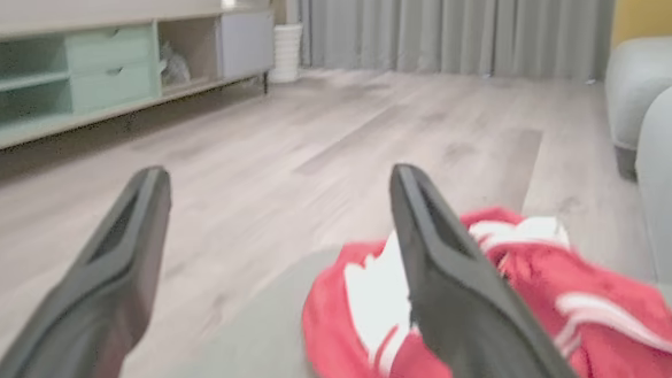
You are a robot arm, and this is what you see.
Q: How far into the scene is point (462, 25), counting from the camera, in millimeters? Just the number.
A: 3636
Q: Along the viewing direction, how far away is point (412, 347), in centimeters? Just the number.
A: 33.5
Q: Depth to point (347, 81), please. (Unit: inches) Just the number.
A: 139.4
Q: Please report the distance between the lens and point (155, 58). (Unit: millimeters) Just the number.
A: 2213
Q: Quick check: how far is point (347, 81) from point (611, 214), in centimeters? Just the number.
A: 219.0
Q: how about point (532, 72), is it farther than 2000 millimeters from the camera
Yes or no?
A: Yes.
